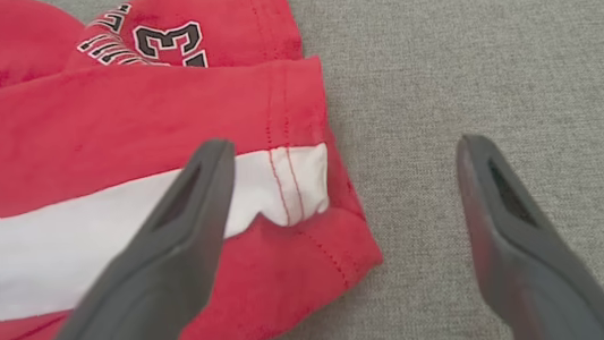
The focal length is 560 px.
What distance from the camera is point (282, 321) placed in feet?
0.546

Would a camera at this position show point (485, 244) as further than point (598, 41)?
No

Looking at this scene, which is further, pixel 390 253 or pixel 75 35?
pixel 75 35

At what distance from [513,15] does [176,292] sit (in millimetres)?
225

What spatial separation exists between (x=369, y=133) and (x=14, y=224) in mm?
128

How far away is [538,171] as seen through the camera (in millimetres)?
199

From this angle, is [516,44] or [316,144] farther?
[516,44]

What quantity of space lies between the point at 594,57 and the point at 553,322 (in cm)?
19.7

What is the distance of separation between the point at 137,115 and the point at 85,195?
0.104 ft

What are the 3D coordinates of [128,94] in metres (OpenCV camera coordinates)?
(-0.060, -0.027, 0.202)

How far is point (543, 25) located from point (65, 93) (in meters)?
0.204

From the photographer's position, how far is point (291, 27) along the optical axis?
257 mm

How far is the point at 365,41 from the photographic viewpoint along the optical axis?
0.848 ft

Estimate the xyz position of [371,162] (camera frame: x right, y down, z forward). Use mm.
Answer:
(28, -3, 216)

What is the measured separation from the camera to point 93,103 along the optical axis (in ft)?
0.659

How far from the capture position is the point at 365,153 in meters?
0.219

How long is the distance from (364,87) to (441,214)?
0.235 feet

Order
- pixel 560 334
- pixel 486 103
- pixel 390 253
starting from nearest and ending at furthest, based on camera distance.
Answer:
pixel 560 334, pixel 390 253, pixel 486 103

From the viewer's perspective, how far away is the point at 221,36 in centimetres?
25.6

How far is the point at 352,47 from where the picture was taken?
258 mm

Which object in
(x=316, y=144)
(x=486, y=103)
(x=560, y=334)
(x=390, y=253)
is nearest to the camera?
(x=560, y=334)

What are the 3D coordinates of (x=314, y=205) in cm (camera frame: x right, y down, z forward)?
(0.4, 1.0, 16.6)

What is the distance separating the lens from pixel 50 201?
0.615 ft
